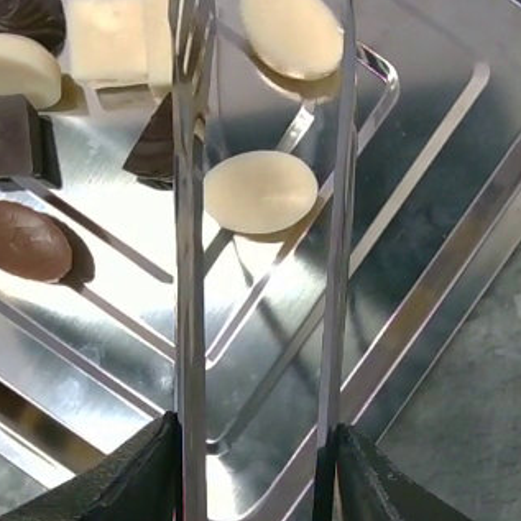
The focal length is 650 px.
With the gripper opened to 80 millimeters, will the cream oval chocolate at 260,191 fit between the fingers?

Yes

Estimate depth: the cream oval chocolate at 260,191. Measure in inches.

Looks like 8.5 inches.

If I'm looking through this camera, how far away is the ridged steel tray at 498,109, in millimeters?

It's roughly 230 millimeters from the lens.

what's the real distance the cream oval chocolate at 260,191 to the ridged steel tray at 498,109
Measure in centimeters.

About 9.3 centimeters.

